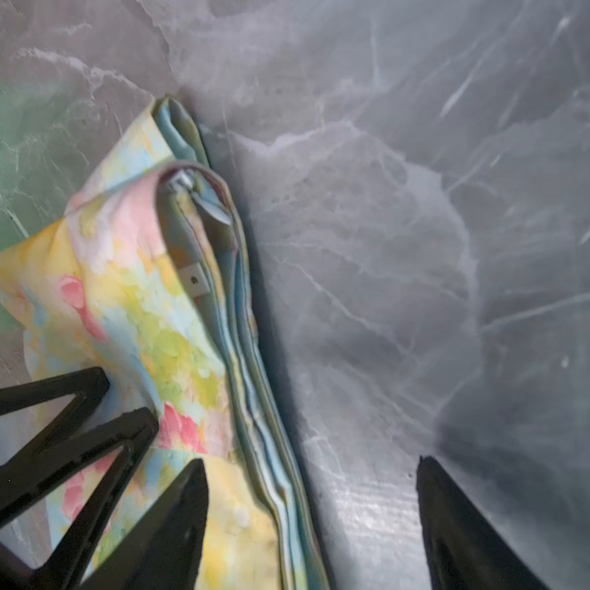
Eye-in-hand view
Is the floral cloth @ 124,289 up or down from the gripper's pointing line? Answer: The gripper should go up.
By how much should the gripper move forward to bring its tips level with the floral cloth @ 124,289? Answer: About 6.0 centimetres along the axis.
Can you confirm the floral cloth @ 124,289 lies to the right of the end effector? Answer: no
